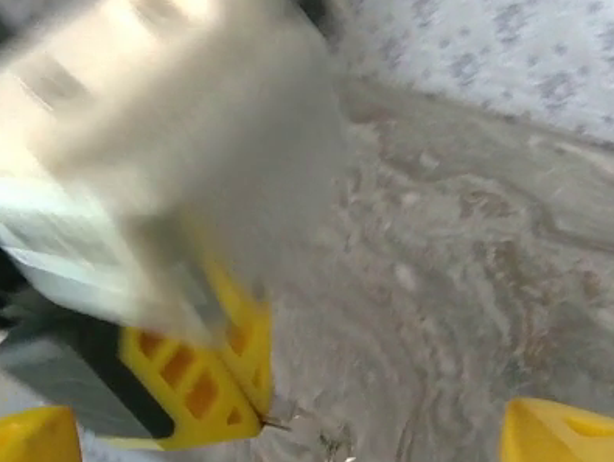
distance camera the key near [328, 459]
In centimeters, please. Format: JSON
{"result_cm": 38.4}

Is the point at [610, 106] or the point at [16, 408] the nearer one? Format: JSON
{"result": "point at [16, 408]"}

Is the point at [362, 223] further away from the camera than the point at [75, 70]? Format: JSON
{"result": true}

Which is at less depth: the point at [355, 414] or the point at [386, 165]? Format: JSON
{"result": "point at [355, 414]"}

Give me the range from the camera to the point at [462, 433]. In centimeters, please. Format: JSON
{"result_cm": 38.6}

